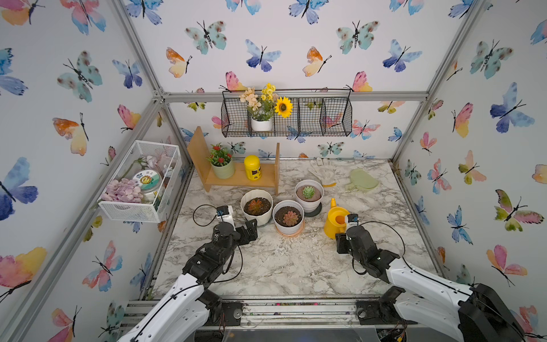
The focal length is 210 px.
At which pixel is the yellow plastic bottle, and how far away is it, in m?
(252, 166), 0.983 m
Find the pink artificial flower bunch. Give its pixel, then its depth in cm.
(119, 190), 59.5 cm
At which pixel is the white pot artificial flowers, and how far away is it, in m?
(262, 106), 0.876 m
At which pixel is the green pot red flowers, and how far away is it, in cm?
(223, 166), 97.4 cm
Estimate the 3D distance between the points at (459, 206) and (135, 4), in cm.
134.5
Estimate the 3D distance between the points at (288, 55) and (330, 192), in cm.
64.4
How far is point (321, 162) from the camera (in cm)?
122.7
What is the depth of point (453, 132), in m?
0.84
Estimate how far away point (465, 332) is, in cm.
43.0
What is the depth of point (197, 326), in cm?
60.6
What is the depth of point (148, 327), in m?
0.45
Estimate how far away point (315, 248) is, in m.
0.91
